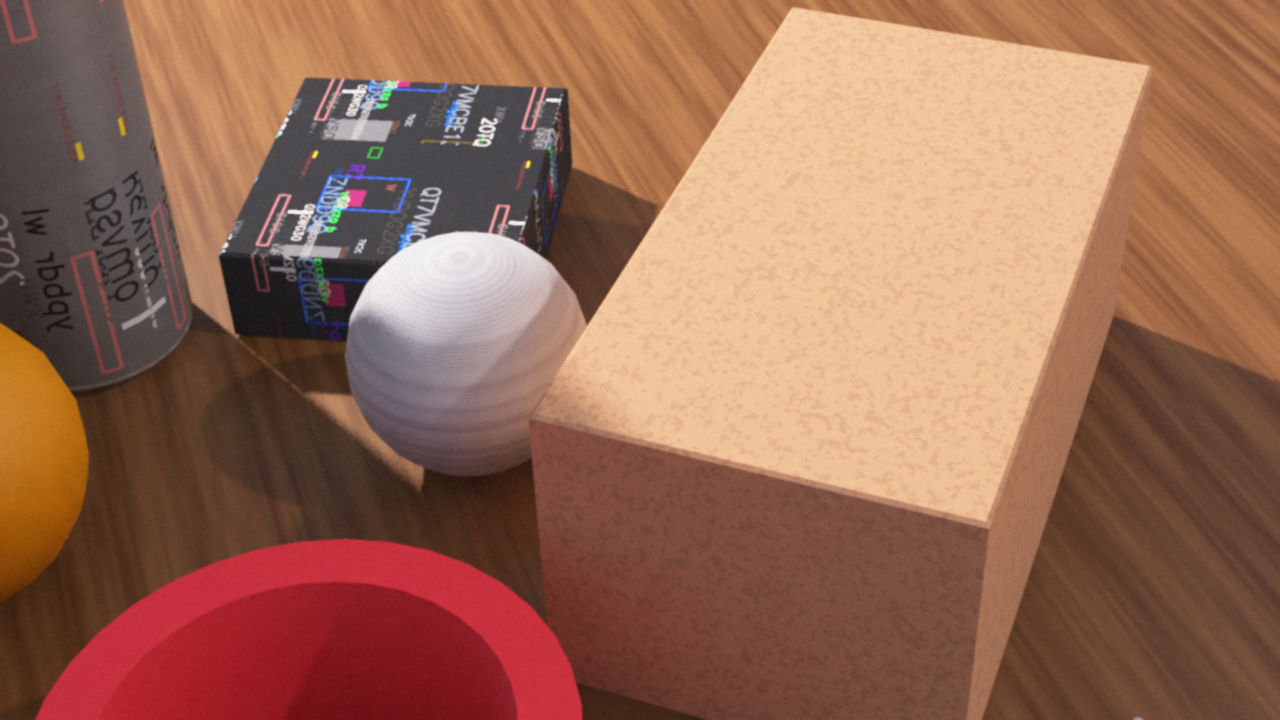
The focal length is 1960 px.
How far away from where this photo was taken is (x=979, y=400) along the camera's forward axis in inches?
14.50

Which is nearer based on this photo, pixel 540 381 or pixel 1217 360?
pixel 540 381

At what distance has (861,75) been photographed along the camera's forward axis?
45.7 centimetres

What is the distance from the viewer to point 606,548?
15.13 inches

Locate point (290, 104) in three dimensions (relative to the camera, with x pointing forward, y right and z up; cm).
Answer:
(59.5, -10.6, 7.8)

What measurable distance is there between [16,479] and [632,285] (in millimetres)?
134

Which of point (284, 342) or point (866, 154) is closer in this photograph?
point (866, 154)

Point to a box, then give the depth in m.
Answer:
(387, 191), 0.511 m

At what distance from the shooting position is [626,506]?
375mm

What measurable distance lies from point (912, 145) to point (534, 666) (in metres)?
0.152

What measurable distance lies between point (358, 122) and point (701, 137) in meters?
0.102

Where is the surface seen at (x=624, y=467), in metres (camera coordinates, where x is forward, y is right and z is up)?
(0.368, -0.003, -0.020)

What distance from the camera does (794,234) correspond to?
0.410 metres

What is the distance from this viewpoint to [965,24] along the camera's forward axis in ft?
2.030

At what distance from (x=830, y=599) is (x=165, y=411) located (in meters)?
0.197

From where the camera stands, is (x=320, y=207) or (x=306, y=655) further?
(x=320, y=207)

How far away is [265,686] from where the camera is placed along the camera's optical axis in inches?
15.30

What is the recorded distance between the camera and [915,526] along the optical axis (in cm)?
35.0
